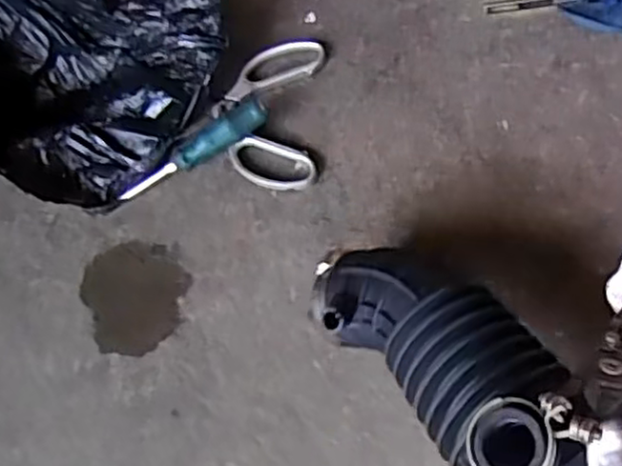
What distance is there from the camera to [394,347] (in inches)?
18.30

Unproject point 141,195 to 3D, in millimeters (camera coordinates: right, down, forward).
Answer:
(-154, -37, 682)

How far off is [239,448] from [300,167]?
25.0 centimetres

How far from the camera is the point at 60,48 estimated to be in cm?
75.8

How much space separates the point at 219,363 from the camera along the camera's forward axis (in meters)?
0.604

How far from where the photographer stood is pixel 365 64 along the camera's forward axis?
70.7cm

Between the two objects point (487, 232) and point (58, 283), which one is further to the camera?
point (58, 283)

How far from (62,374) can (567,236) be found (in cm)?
44.2

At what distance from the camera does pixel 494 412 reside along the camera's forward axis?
14.81 inches

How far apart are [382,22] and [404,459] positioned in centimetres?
44.3

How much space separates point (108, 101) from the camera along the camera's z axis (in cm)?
72.9

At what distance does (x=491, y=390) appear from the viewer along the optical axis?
40.4 cm

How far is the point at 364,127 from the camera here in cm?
67.1

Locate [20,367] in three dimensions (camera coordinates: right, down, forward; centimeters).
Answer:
(-23.7, 10.9, 64.1)

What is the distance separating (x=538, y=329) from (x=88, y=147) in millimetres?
450

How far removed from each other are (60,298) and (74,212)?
8.1cm

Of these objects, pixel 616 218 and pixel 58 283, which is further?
pixel 58 283

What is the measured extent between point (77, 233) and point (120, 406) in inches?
6.68

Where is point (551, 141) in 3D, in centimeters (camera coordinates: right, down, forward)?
(22.9, -8.7, 62.3)

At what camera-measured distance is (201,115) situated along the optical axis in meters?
0.698
